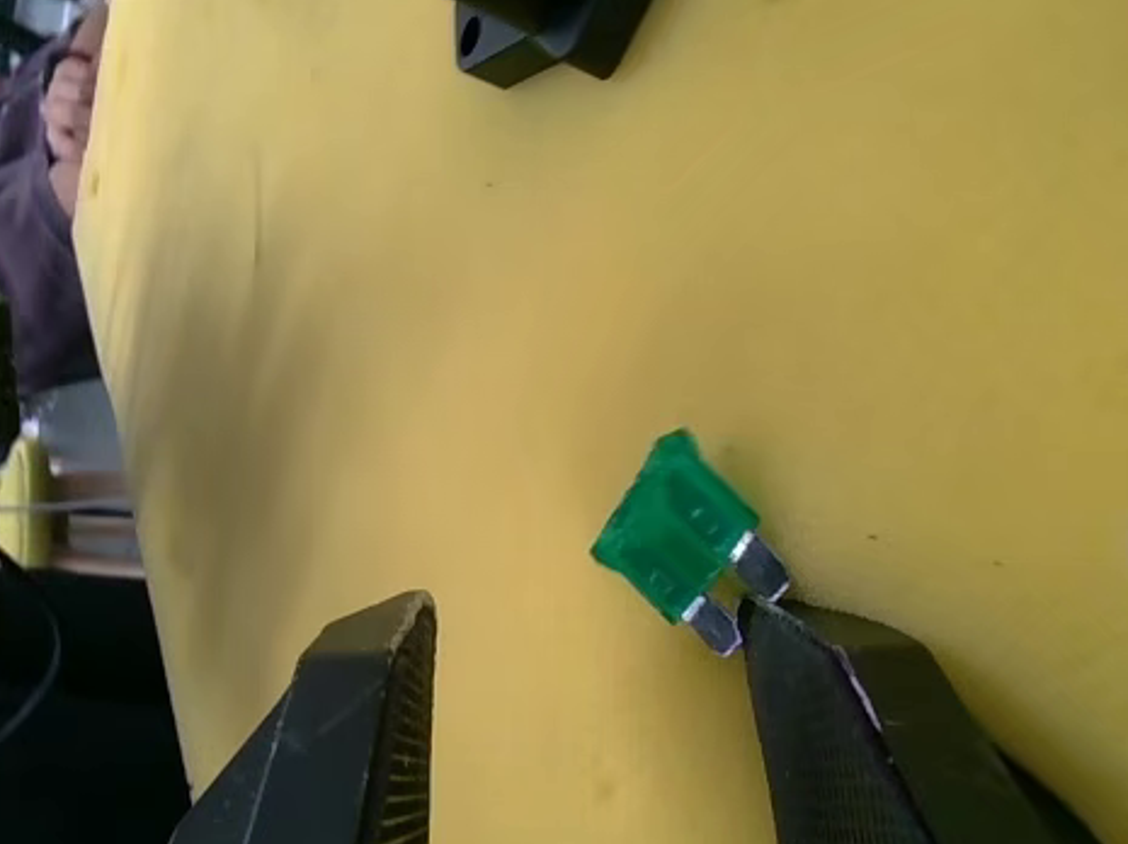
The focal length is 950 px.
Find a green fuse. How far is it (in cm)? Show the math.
Position in the image: (680, 529)
Opposite edges: (631, 487), (767, 600)
Size in the image = √((767 - 631)² + (600 - 487)²) = 177 px
True size ≈ 1.8 cm
Depth = focal length × true size / size in the image = 950 × 1.8 / 177 = 9.7 cm
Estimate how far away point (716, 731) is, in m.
0.102
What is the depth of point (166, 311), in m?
0.327
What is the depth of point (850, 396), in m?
0.091
